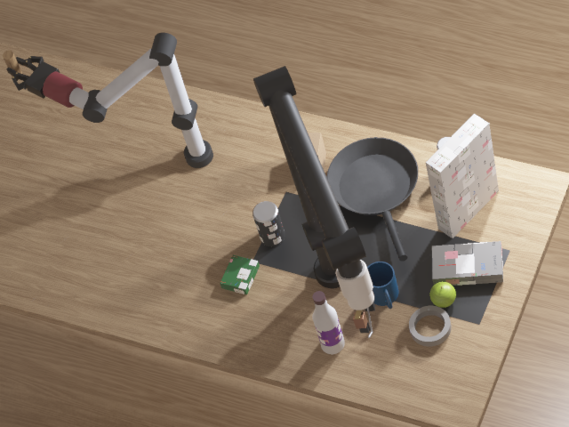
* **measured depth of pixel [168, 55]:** 506 cm.
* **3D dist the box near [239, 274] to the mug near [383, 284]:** 37 cm.
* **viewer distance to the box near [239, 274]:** 522 cm.
